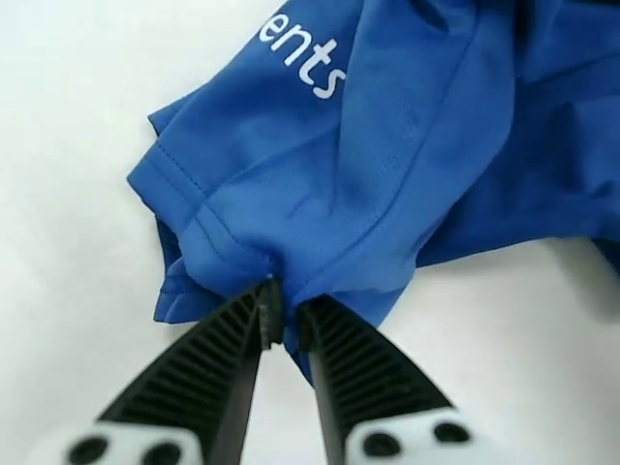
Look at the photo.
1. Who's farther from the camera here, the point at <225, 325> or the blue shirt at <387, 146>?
I think the blue shirt at <387, 146>.
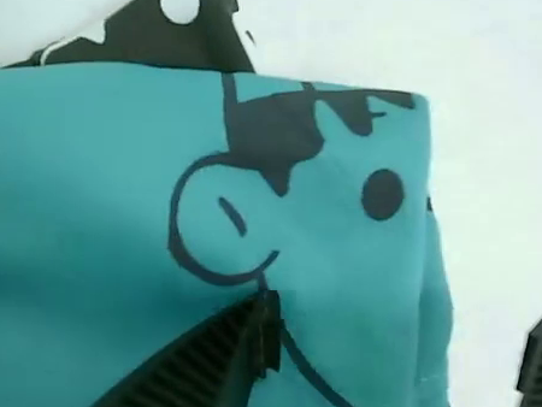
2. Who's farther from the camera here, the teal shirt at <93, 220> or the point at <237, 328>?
I think the teal shirt at <93, 220>.
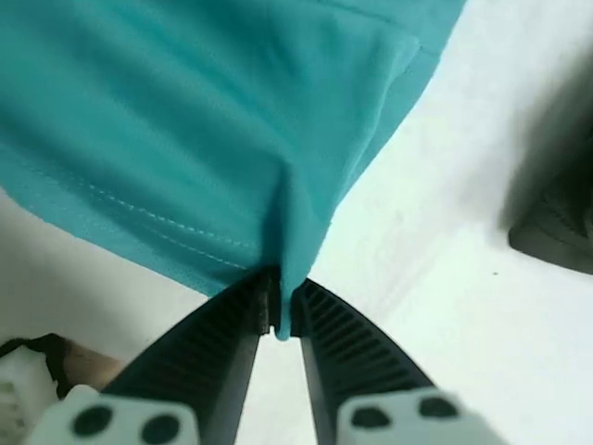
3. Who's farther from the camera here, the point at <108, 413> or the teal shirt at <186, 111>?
I think the teal shirt at <186, 111>.
